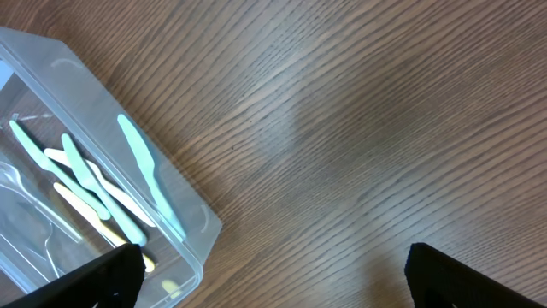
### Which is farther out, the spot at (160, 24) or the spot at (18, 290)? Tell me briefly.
The spot at (18, 290) is the farther one.

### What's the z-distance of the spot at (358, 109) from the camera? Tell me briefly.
It's about 28.8 centimeters away.

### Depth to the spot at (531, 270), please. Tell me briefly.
About 30.1 centimeters from the camera.

